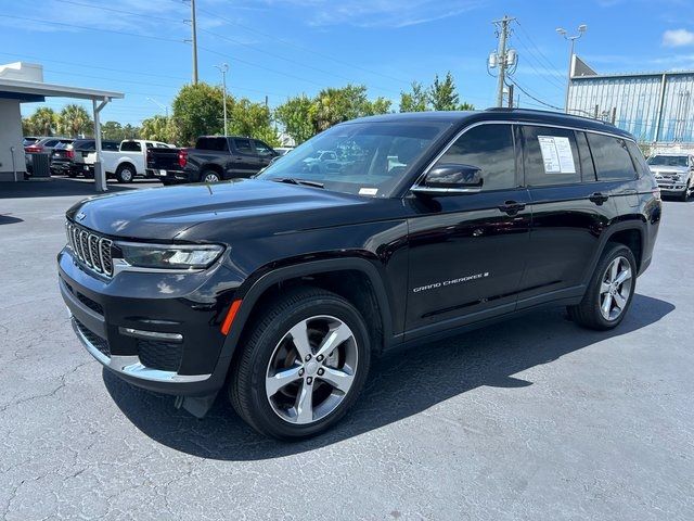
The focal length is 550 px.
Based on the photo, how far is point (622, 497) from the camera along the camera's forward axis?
2.66 metres

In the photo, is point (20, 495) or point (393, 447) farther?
point (393, 447)

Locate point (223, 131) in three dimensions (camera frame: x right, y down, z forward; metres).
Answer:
(-9.86, -10.30, 43.75)

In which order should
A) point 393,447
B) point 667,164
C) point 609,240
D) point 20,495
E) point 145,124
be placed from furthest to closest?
point 145,124 > point 667,164 > point 609,240 > point 393,447 > point 20,495

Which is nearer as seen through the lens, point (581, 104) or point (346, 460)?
point (346, 460)

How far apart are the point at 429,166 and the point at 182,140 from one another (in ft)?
140

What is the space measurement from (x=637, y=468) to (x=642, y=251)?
2.95m

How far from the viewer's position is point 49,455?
285 centimetres

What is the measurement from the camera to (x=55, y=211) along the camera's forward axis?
12.7m

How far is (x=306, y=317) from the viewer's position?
2871 mm

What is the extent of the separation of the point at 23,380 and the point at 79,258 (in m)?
1.17

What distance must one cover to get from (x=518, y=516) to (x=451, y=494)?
0.32m

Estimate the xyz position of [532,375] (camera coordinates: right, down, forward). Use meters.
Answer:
(1.39, 0.85, 4.07)

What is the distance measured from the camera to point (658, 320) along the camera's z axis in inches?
219

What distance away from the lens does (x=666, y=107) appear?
67.2m

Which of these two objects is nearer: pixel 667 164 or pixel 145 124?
pixel 667 164

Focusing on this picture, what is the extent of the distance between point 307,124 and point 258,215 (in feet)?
140

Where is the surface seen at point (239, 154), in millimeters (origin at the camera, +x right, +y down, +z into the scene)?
(-3626, -3553, 18344)

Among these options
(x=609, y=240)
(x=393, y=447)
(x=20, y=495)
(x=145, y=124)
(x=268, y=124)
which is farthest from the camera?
(x=145, y=124)

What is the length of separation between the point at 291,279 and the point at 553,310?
377 cm

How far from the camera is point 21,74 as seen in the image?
2231 centimetres

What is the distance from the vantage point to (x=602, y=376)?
4.10 meters

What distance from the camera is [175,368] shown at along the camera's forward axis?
263 cm
